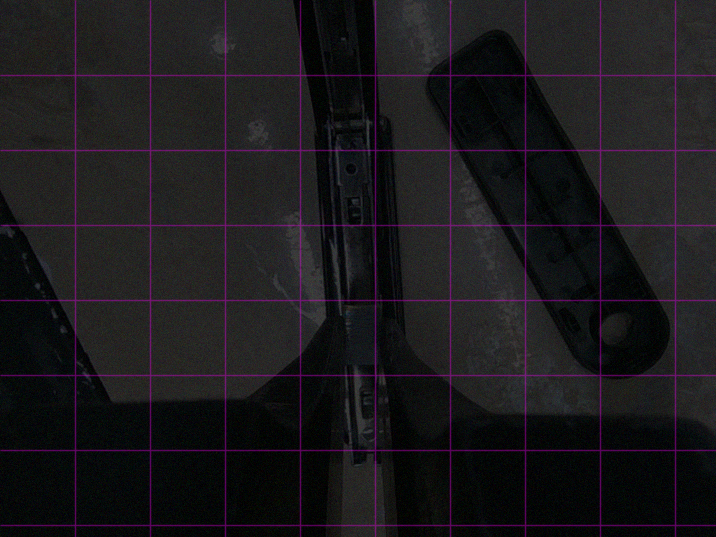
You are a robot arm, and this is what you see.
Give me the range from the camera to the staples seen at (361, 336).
~151 millimeters.
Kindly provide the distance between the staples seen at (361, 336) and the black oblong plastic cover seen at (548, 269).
~93 millimeters.
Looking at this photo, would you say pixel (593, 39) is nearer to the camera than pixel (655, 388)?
Yes.
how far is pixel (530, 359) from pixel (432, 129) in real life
~112 millimeters.
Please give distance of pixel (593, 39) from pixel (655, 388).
~155 millimeters.
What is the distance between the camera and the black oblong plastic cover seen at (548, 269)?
~190 millimeters.
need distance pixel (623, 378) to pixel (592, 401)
~19 millimeters.
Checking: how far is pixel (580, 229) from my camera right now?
~185 millimeters.
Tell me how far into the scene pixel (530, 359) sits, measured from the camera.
~202 millimeters.
